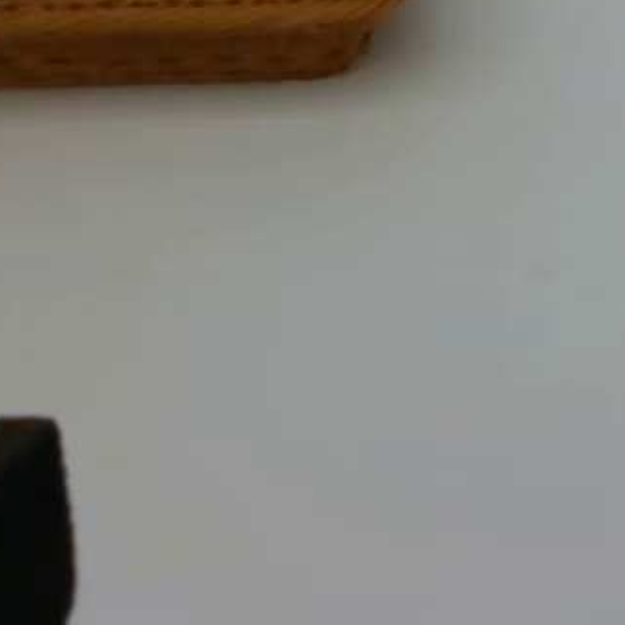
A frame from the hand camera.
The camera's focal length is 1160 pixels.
Looking at the image, is the tan basket seen at <141, 6> situated on the gripper's left or right?

left

how much further forward from the gripper tips to the tan basket seen at <141, 6>

about 38.1 centimeters

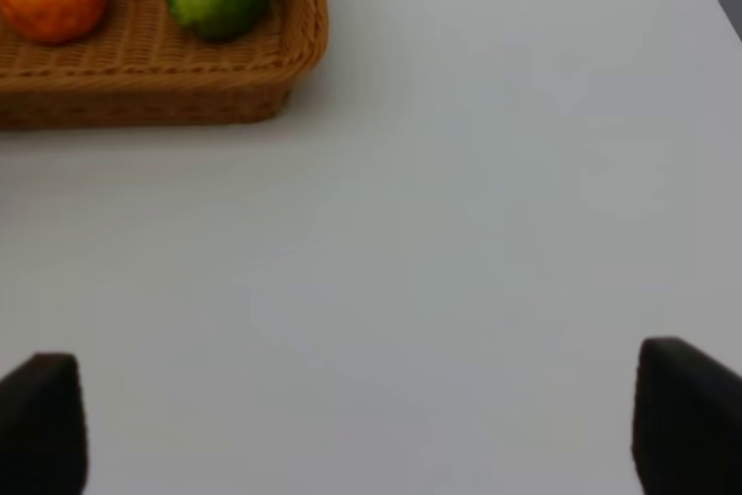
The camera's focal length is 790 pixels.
Looking at the image, is the tan basket seen at <140, 73> situated on the gripper's left or right?

left

how much further forward from the gripper tips to the tan basket seen at <140, 73>

about 38.2 centimeters

